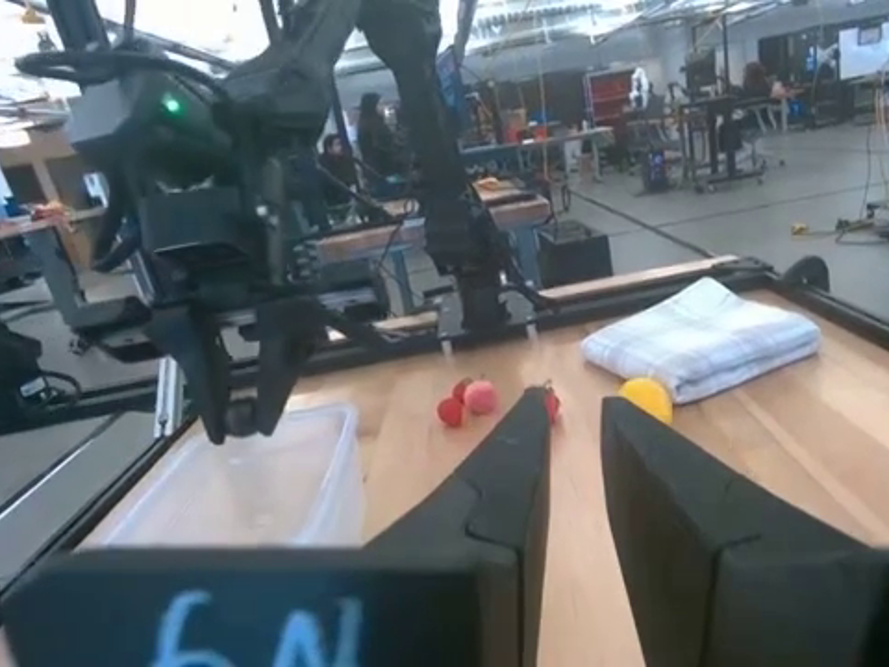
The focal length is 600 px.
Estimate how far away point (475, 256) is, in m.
0.70
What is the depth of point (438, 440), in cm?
51.2
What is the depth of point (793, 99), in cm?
467.9
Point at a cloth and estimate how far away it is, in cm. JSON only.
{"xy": [712, 339], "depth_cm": 52.4}
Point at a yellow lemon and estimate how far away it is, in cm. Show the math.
Pixel: (654, 391)
Edge pixels: (628, 382), (670, 409)
Apparent span = √((670 - 628)² + (409 - 382)²) = 50 px
Real span ≈ 3.8 cm
Distance = focal length × real span / apparent span = 600 × 3.8 / 50 = 45.6 cm
